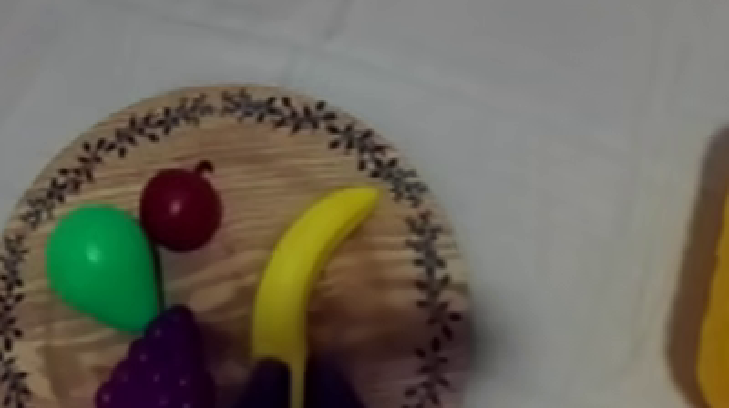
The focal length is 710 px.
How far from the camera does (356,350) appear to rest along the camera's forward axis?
40.2cm

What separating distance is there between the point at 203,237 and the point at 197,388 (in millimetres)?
91

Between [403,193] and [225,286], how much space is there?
0.120m

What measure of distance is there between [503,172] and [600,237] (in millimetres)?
74

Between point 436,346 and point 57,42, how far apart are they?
1.129 ft

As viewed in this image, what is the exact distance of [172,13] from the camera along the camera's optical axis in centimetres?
48.5

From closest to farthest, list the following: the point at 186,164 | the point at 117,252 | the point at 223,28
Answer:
the point at 117,252 < the point at 186,164 < the point at 223,28

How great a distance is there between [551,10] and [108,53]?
1.043ft

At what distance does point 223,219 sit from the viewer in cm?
43.1

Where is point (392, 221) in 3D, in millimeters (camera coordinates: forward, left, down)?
(421, -17, 10)

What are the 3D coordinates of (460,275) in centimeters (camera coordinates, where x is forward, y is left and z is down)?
(40.7, -5.5, 4.1)

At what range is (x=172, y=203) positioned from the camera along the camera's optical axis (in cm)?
39.1

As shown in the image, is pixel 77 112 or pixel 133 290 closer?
pixel 133 290

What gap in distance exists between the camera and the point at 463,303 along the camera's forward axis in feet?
1.319

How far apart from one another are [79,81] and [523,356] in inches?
13.76

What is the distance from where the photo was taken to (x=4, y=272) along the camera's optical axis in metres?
0.415

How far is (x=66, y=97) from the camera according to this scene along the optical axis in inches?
18.23

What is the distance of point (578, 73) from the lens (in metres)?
0.469

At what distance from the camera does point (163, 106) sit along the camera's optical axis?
1.468 feet

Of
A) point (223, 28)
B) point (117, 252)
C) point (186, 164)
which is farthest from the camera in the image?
point (223, 28)

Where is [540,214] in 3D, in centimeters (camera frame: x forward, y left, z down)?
(43.4, -11.0, 0.6)

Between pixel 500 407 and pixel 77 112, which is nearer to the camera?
pixel 500 407

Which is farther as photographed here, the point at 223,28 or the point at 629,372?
the point at 223,28
